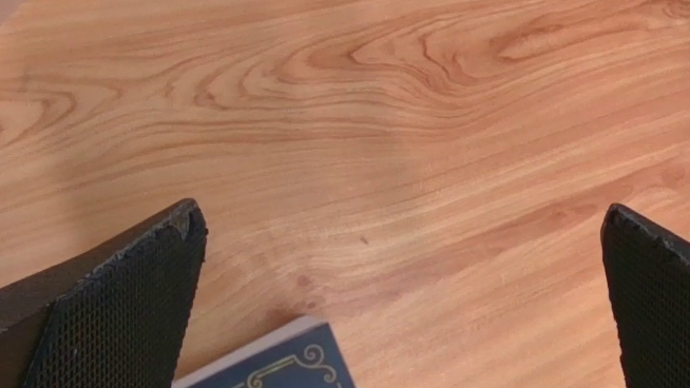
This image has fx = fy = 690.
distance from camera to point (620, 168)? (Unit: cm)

about 37.4 cm

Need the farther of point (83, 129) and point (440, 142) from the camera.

point (440, 142)

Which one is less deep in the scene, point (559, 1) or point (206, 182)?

point (206, 182)

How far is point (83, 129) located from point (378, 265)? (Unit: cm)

about 14.2 cm

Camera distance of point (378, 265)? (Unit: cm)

about 32.6 cm

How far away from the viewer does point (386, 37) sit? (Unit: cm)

about 33.9 cm

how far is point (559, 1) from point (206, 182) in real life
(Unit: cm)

about 22.1 cm

